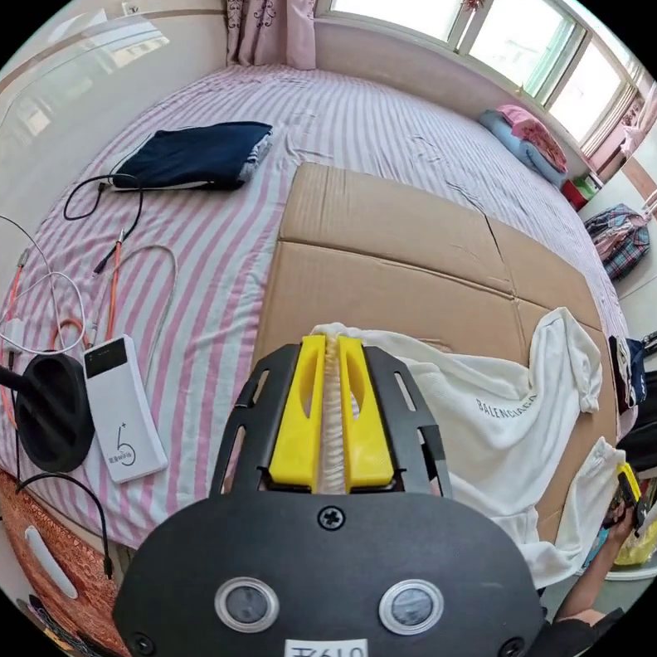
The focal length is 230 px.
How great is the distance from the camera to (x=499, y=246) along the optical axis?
19.75 inches

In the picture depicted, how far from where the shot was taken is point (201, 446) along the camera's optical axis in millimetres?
245

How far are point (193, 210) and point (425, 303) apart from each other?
46.4 cm

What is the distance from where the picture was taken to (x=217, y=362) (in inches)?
11.36

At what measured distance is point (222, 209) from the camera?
0.390 metres

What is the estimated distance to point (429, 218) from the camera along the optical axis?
0.470 metres

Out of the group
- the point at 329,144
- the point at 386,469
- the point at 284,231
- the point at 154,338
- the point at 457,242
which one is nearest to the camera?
the point at 386,469

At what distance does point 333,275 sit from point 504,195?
914 mm

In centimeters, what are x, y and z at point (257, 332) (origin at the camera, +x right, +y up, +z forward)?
(-9.7, -0.5, 31.2)

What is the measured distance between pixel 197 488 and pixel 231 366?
16.8 centimetres

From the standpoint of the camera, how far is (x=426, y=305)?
0.376 meters

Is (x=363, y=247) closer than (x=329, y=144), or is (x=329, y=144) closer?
(x=363, y=247)

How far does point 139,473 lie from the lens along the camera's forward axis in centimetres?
19.7

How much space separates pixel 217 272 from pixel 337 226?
0.732ft

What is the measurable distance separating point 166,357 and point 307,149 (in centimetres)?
59.6

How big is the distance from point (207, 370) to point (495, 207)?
37.12 inches

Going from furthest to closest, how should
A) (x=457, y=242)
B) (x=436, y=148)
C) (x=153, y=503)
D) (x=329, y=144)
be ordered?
1. (x=436, y=148)
2. (x=329, y=144)
3. (x=457, y=242)
4. (x=153, y=503)

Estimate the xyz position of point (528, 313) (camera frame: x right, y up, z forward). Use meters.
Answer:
(0.475, 0.041, 0.437)

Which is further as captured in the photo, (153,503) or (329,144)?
(329,144)

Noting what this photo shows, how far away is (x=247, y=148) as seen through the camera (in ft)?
1.328

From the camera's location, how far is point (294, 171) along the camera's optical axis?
47.3 cm

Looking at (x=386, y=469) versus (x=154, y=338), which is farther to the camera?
(x=154, y=338)

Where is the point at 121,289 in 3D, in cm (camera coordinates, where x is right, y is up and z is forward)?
(-33.8, 6.8, 29.0)
